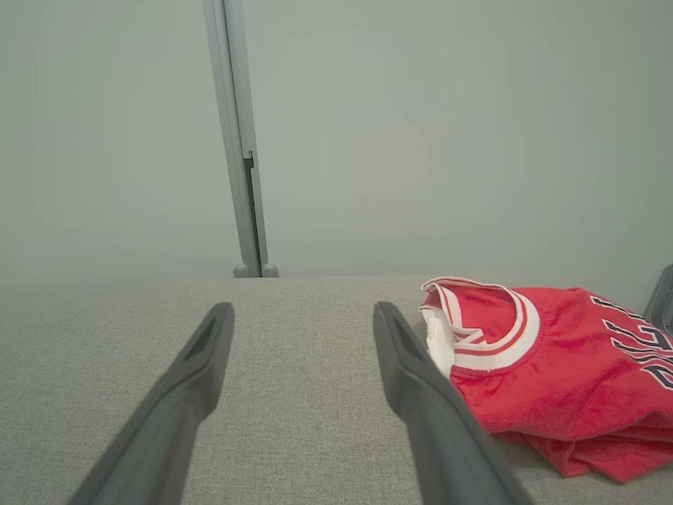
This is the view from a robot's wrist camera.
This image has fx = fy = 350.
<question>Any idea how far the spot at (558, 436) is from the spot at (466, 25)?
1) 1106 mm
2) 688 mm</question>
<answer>2</answer>
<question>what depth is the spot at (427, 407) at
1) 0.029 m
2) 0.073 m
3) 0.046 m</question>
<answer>2</answer>
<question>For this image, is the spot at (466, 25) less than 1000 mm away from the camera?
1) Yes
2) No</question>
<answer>1</answer>
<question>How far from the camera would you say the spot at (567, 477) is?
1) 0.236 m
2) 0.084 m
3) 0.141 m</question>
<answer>1</answer>
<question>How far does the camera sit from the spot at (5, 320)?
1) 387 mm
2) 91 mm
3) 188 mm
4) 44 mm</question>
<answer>1</answer>
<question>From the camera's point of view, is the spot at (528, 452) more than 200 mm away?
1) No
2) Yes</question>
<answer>2</answer>
